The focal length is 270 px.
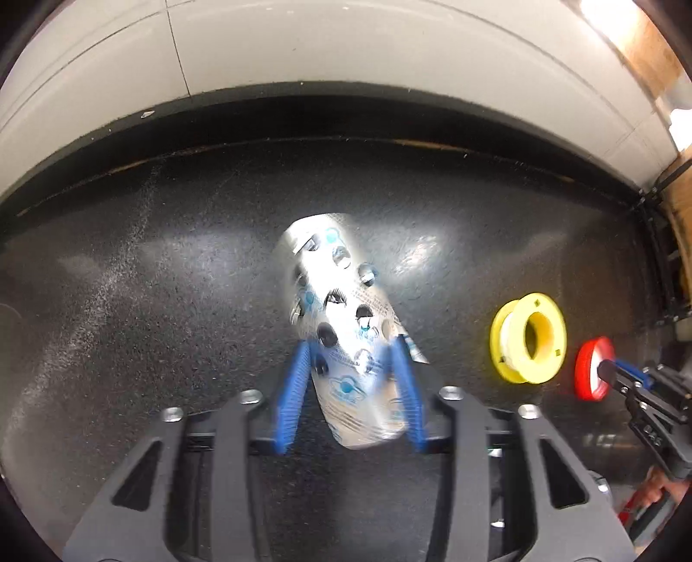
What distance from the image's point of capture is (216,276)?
4.77 inches

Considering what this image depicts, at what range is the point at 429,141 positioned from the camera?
0.508 ft

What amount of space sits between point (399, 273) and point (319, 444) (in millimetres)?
93

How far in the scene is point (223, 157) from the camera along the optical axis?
5.62 inches

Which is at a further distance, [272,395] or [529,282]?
[529,282]

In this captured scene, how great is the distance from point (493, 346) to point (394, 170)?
0.394 ft

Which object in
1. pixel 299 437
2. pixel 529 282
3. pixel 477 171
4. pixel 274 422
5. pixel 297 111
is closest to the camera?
pixel 274 422

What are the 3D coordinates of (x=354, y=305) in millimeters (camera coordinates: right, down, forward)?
(4, 11, 119)

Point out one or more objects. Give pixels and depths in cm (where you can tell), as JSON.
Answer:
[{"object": "silver blister pack", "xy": [341, 311], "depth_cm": 11.7}, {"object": "red lid", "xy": [585, 376]}, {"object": "black tabletop", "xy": [172, 302], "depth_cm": 11.4}, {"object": "yellow spool", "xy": [504, 341], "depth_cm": 12.2}]

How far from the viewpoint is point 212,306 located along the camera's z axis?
11.6cm

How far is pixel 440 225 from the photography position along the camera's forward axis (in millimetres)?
148

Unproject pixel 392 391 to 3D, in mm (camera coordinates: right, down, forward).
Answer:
(20, 48, 107)

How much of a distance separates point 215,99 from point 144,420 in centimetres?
17.6

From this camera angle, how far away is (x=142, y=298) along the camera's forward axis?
0.11 meters

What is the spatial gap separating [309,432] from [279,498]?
4.1 cm

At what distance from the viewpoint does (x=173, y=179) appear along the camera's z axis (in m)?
0.13

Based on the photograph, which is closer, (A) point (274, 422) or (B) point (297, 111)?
(A) point (274, 422)

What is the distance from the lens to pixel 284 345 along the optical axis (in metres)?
0.12
